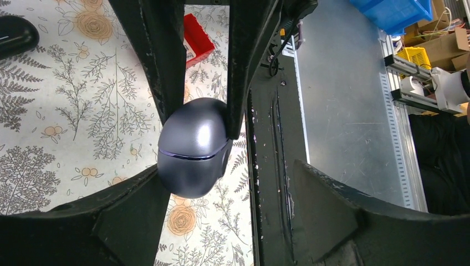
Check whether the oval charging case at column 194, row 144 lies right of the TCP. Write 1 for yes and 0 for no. 0
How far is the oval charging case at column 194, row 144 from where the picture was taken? 4.0 inches.
